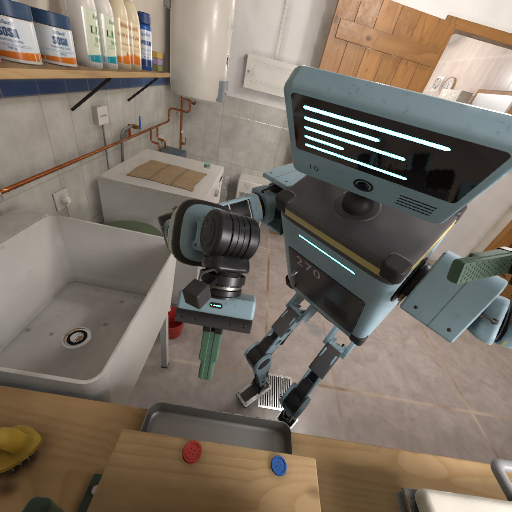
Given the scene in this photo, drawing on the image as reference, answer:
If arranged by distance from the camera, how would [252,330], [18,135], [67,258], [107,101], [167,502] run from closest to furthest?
[167,502] < [18,135] < [67,258] < [107,101] < [252,330]

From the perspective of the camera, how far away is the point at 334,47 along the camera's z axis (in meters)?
1.90

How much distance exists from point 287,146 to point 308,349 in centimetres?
193.3

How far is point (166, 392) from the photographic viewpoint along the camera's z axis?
1.32 m

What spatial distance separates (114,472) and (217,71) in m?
2.24

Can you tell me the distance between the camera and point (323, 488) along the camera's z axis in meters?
0.47

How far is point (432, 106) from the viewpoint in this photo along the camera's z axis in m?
0.30

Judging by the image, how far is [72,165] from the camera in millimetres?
1152

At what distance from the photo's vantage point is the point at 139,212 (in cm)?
137.0

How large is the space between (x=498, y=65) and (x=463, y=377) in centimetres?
401.9

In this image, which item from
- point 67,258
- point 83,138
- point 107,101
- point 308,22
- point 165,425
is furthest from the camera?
point 308,22

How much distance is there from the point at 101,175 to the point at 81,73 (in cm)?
56.0

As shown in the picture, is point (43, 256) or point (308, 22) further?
point (308, 22)

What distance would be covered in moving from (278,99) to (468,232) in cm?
266.6

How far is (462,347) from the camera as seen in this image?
2062mm

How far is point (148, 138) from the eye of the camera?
186.5 centimetres

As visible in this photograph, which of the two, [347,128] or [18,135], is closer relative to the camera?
[347,128]

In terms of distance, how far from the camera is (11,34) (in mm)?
619

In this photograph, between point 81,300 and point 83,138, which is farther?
point 83,138

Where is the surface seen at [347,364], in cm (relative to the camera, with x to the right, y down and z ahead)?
(61.8, 73.3, 169.9)

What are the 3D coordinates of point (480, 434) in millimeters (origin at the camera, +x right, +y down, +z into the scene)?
(1344, 1068, 1504)

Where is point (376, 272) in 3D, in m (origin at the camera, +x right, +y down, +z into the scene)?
(0.242, 0.033, 0.505)

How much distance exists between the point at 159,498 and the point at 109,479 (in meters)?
0.07
